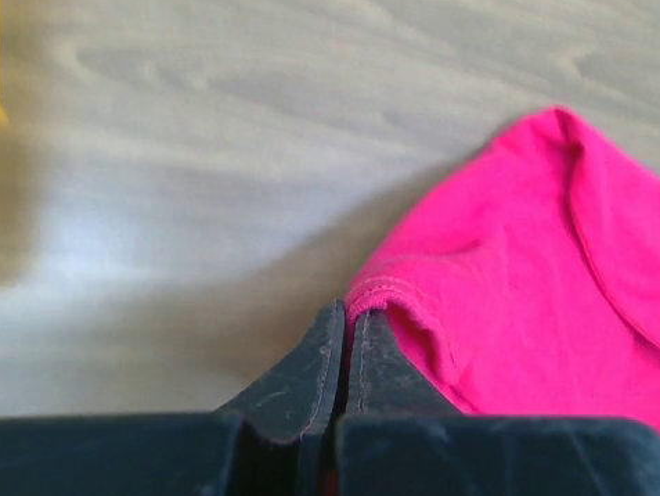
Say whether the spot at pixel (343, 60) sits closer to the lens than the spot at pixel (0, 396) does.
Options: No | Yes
No
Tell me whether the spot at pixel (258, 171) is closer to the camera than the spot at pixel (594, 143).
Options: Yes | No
Yes
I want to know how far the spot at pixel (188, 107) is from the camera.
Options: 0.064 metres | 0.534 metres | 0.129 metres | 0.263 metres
0.263 metres
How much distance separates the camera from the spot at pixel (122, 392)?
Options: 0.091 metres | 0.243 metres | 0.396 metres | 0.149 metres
0.243 metres
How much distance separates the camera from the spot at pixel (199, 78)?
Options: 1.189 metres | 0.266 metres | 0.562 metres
0.266 metres
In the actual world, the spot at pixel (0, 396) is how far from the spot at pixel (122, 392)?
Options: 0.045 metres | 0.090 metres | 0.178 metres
0.045 metres
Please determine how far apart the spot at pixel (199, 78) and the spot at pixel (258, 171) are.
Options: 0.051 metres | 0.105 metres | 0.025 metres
0.051 metres
